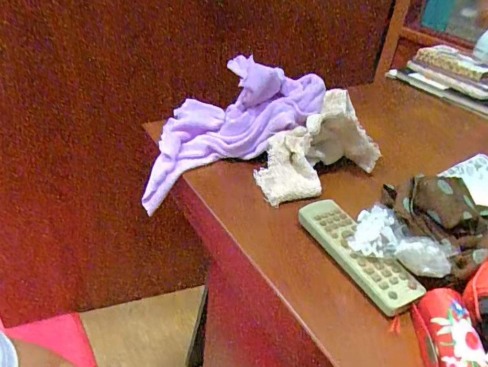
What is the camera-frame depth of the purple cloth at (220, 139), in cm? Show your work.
Opposite edges: (141, 202), (321, 77)
True span across the view: about 25.5 cm
Span in pixels = sqrt((321 - 141)^2 + (202 - 77)^2) = 219 px
Focal length: about 410 px
Depth = focal length * true span / span in pixels = 410 * 25.5 / 219 = 47.7 cm
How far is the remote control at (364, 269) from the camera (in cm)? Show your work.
Opposite edges: (304, 205), (407, 309)
True span across the view: about 12.2 cm
Span in pixels = sqrt((407 - 304)^2 + (309 - 205)^2) = 146 px
Depth = focal length * true span / span in pixels = 410 * 12.2 / 146 = 34.3 cm
